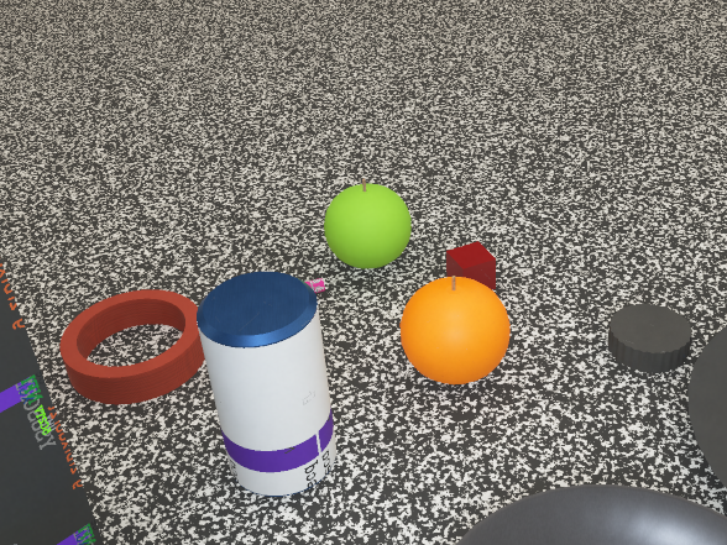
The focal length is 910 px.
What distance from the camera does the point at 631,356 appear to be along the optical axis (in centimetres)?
60.2

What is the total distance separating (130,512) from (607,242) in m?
0.420

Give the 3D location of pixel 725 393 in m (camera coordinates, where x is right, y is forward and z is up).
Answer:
(0.223, 0.559, -0.075)

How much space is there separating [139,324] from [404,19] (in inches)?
26.25

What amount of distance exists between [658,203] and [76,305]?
489 mm

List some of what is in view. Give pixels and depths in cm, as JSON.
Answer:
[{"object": "cube", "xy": [472, 263], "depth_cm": 67.3}, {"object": "can", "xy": [268, 381], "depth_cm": 48.3}, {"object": "cap", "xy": [649, 337], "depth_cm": 60.5}]

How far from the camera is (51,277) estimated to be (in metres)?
0.750

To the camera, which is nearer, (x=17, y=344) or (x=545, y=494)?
(x=17, y=344)

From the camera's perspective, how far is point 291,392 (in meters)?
0.493

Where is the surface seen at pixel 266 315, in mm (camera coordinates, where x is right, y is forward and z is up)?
(-51, 483, -23)

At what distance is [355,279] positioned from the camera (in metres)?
0.715

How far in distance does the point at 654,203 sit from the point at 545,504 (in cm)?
37.0

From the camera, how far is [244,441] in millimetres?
513

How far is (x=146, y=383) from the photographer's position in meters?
0.610

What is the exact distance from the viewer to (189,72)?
1095 millimetres

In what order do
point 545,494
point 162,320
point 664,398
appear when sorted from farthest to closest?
point 162,320 → point 664,398 → point 545,494

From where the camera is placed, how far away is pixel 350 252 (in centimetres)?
69.5

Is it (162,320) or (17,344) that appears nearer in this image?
(17,344)
